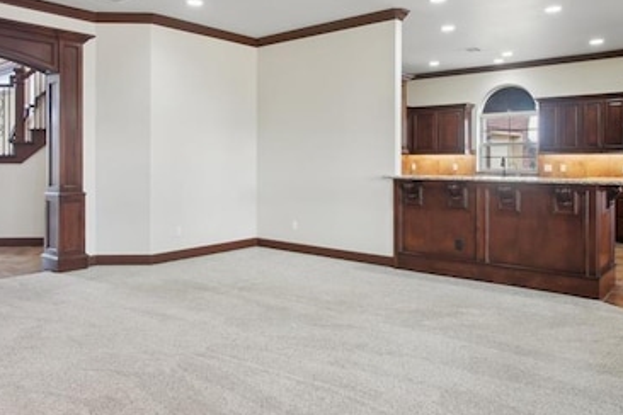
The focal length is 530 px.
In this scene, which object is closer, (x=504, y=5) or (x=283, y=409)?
(x=283, y=409)

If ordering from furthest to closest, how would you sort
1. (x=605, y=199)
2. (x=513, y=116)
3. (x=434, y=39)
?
1. (x=513, y=116)
2. (x=434, y=39)
3. (x=605, y=199)

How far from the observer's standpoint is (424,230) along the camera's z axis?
20.0 ft

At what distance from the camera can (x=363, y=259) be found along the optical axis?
658cm

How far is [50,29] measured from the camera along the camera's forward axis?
569cm

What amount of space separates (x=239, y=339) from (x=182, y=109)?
144 inches

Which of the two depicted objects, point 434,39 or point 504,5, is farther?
point 434,39

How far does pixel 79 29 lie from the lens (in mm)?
5966

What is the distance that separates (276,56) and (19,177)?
441 cm

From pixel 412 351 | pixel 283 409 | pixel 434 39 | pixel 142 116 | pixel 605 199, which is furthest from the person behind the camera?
pixel 434 39

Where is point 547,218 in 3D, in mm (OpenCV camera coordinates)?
(2315, 90, 5351)

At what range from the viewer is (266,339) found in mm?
3838

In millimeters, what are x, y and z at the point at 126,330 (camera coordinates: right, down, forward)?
(-1378, 905, 3990)

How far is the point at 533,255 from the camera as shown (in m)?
5.44

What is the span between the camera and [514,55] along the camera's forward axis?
891cm

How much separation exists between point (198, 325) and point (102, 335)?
0.69 meters

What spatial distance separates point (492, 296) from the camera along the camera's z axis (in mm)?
5106

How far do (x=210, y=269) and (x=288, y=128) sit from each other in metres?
2.25

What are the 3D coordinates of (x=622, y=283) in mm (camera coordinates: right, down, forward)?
(3204, 759, 5725)

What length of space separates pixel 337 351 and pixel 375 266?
112 inches

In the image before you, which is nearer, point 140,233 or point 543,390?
point 543,390

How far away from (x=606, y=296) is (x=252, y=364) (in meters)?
3.58

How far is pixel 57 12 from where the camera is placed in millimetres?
5730
